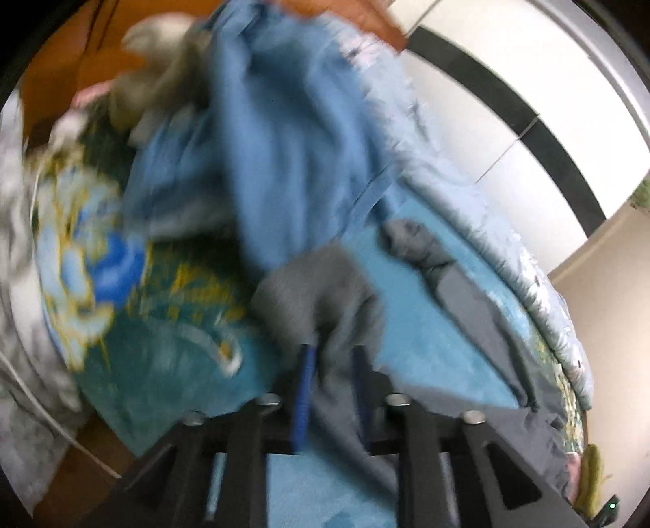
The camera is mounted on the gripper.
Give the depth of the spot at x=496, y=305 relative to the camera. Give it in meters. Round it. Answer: 0.45 meters
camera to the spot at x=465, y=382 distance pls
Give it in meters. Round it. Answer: 0.28 meters
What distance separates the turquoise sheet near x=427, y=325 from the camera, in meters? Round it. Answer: 0.30 meters
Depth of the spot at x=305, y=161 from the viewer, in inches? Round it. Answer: 6 inches
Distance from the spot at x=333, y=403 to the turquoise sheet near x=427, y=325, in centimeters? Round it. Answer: 18 centimeters
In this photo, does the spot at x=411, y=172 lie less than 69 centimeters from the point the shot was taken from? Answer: yes
